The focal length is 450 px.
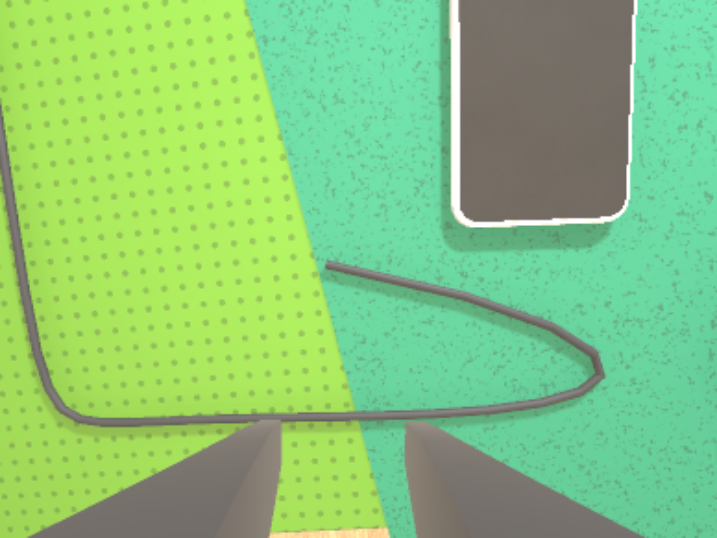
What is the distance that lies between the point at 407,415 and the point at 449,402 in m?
0.021

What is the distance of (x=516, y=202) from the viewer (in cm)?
19.7

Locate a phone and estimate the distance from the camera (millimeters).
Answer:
(542, 78), 195 millimeters

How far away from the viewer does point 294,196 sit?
0.673 ft

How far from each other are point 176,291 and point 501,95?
16.5cm

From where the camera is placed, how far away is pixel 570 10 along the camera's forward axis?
0.193m

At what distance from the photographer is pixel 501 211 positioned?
198 mm

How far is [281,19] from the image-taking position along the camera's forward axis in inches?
7.87

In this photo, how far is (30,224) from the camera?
0.204 metres

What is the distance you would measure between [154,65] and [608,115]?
194mm

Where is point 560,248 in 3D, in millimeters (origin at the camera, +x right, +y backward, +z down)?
(88, -207, -8)

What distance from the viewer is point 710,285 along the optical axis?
20.9 cm

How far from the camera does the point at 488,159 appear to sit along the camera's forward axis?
0.196 meters

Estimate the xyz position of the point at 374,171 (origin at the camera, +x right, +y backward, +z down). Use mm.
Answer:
(6, -204, -43)
